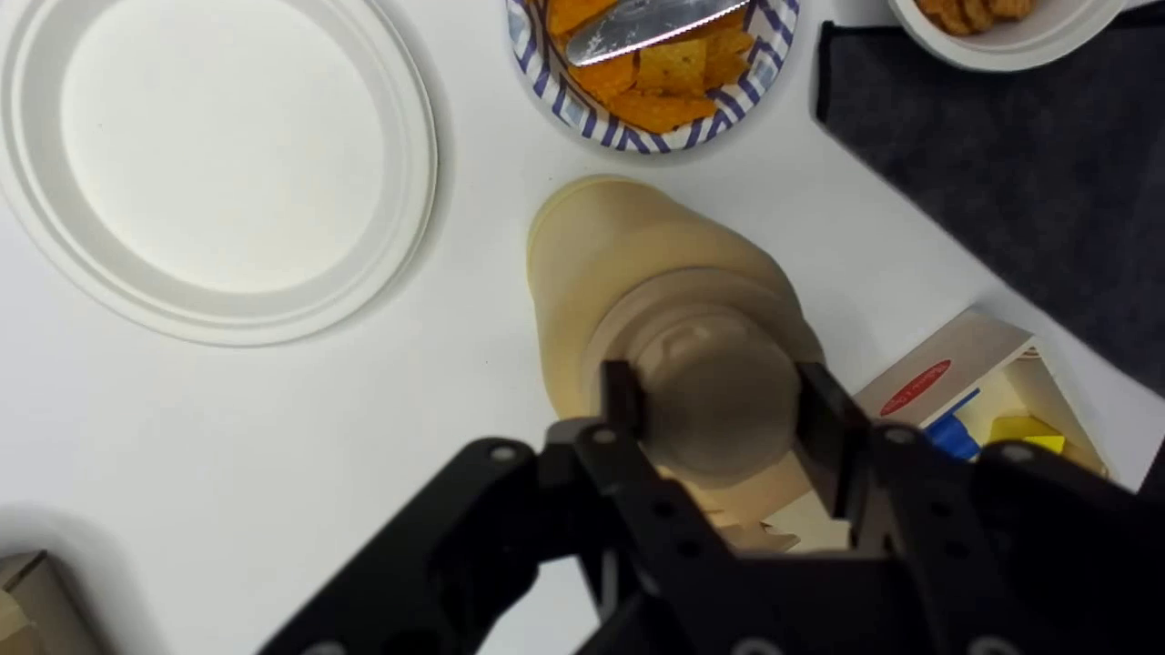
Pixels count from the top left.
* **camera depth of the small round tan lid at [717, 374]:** 152 mm
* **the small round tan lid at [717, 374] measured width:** 35 mm
